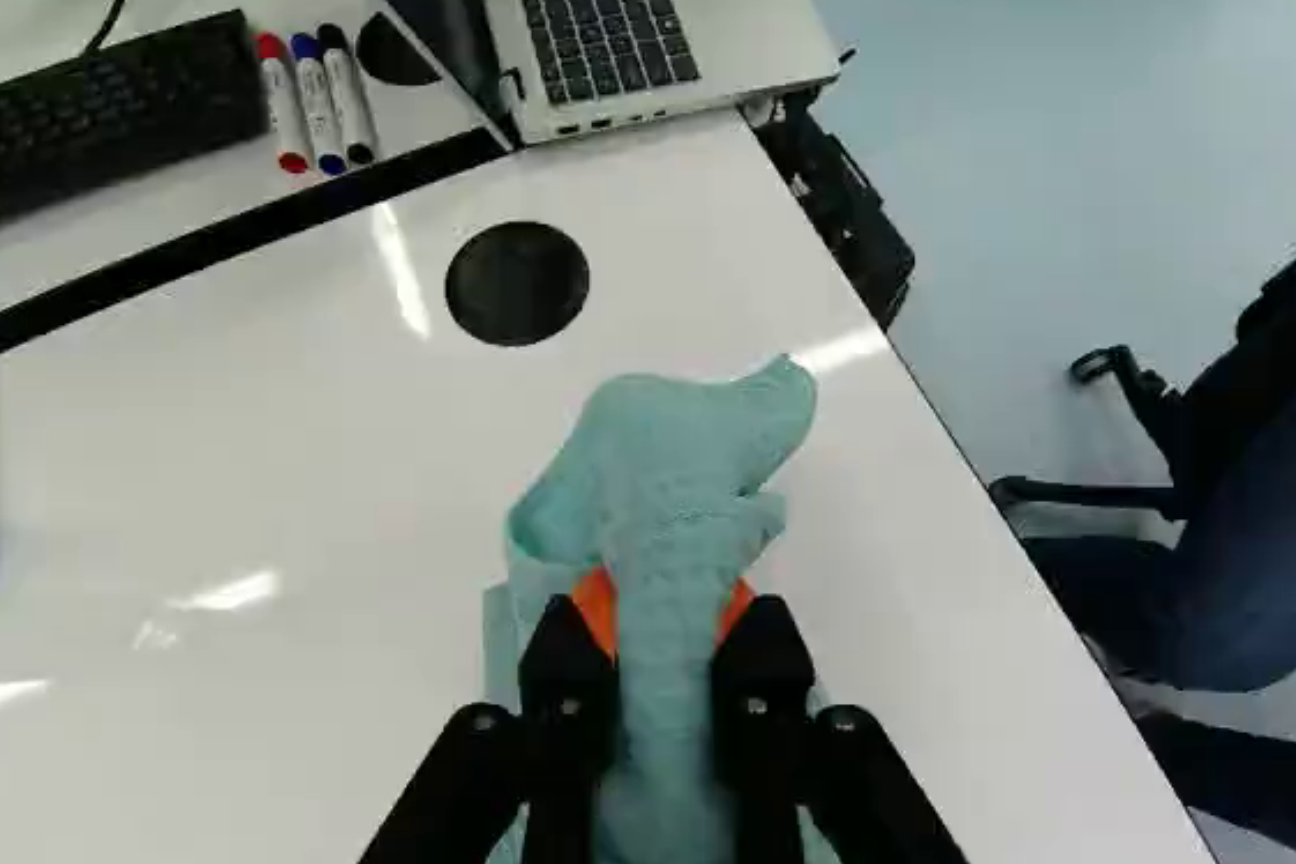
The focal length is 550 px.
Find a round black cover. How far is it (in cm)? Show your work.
Pixel: (516, 285)
Endpoints: (444, 285), (587, 285)
Span in pixels = 587 - 444 = 143 px
True span: about 9.0 cm
Distance = focal length * true span / span in pixels = 550 * 9.0 / 143 = 34.6 cm
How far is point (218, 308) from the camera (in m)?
0.34
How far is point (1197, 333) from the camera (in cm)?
120.4
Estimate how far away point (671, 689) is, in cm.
11.0
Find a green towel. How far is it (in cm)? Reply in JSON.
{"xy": [661, 453], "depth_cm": 14.2}
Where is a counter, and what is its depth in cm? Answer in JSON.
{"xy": [176, 858], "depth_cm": 25.6}
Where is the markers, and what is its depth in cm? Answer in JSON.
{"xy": [317, 105], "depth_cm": 35.8}
